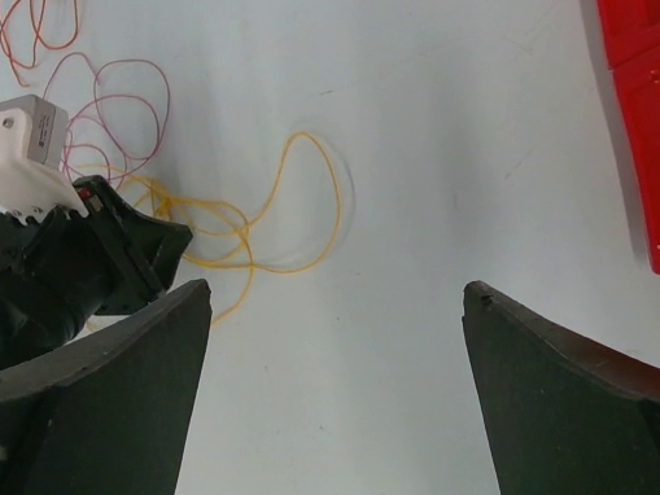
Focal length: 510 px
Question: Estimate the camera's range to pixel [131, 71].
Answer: Roughly 46.9cm.

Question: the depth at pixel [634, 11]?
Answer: Roughly 26.2cm.

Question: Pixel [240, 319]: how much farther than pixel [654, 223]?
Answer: Roughly 15.2cm.

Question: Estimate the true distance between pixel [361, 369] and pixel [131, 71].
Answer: Roughly 34.1cm.

